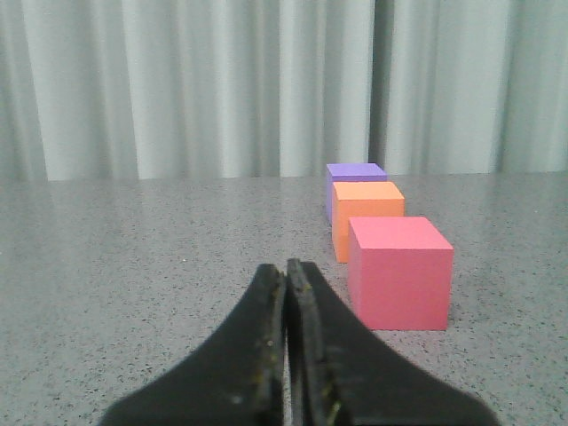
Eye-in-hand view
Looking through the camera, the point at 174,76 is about 67.4 cm away.
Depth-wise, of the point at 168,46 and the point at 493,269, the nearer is the point at 493,269.
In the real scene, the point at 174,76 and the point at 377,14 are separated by 32.6 cm, point to point.
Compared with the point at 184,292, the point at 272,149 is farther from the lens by 36.6 cm.
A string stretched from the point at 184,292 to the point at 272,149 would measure 40.1 cm.
